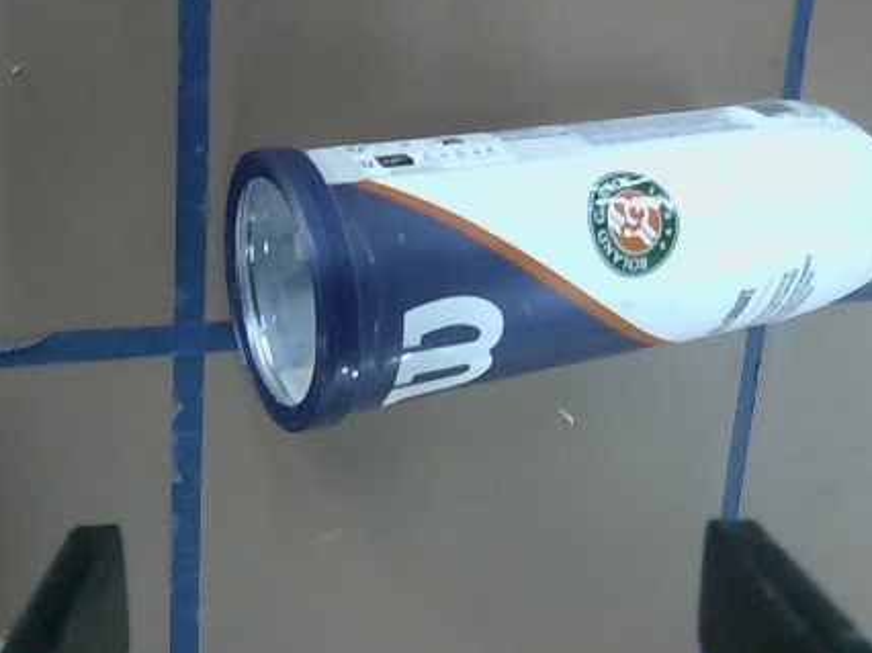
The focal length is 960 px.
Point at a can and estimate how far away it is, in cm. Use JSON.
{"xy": [400, 273], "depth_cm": 23.4}
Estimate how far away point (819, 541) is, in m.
0.438
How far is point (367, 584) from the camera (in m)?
0.341
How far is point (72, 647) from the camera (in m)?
0.118
